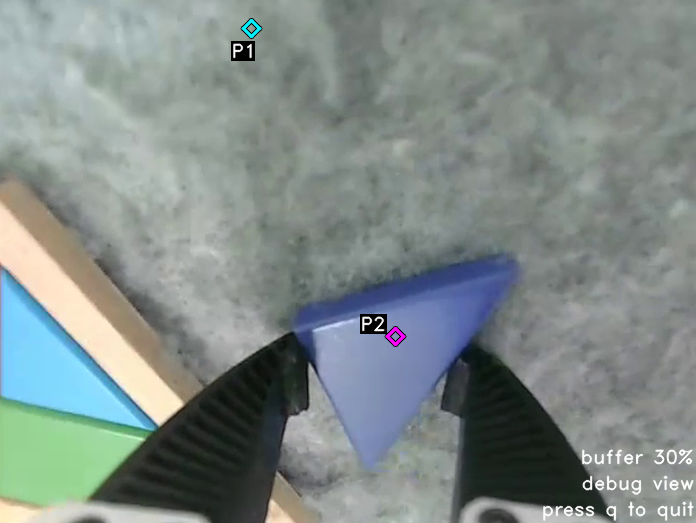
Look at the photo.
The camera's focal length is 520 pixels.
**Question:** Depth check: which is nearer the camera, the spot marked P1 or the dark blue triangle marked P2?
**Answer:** the spot marked P1

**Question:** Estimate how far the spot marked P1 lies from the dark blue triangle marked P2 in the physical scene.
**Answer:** 0.063 metres

